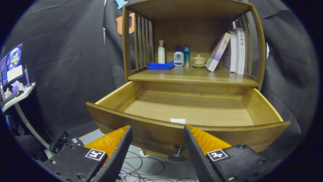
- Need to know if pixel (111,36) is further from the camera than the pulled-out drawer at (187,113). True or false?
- true
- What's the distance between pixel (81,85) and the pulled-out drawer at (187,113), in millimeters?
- Somewhere around 1036 millimeters.
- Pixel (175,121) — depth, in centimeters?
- Depth: 32.0 centimeters.
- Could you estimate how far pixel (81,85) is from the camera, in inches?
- Roughly 34.1 inches from the viewpoint.
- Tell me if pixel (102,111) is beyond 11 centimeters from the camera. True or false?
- true
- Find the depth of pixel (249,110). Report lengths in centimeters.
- I'd say 30.4 centimeters.
